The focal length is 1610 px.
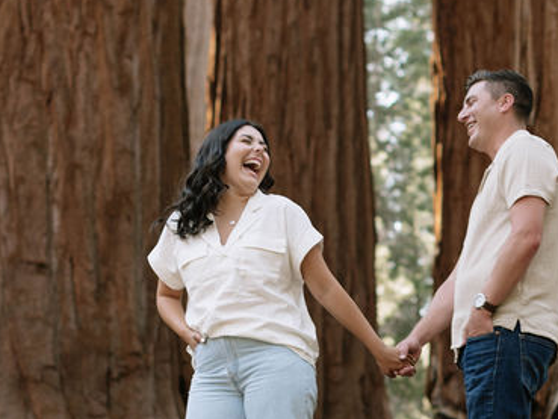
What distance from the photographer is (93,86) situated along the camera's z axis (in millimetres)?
8878

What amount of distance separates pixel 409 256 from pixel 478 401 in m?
23.1

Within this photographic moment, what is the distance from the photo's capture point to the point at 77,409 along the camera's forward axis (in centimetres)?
845

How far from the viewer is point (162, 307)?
5290 millimetres

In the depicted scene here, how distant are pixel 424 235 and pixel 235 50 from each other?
62.0 feet

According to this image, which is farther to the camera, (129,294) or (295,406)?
(129,294)

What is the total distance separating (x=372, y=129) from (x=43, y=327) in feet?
71.5

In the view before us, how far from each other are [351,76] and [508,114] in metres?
8.34

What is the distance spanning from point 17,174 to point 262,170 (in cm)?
380

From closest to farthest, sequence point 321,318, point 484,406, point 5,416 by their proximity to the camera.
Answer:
point 484,406 < point 5,416 < point 321,318

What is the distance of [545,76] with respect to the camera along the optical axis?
9.55m

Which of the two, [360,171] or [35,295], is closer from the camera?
[35,295]

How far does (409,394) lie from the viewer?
24628mm

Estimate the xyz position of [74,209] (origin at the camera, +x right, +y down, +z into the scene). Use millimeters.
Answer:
(-1107, 1, 8719)

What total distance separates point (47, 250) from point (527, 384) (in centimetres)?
430

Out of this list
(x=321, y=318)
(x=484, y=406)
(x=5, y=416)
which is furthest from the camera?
(x=321, y=318)

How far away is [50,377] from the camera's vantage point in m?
8.45

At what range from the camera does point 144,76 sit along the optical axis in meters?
9.04

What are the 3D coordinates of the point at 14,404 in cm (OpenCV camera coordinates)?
(-137, 101, 828)

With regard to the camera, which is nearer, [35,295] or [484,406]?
[484,406]

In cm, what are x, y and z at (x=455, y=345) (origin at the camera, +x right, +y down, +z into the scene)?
(54, 42, 492)

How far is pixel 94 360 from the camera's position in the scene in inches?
338

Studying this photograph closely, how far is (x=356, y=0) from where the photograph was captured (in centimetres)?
1367
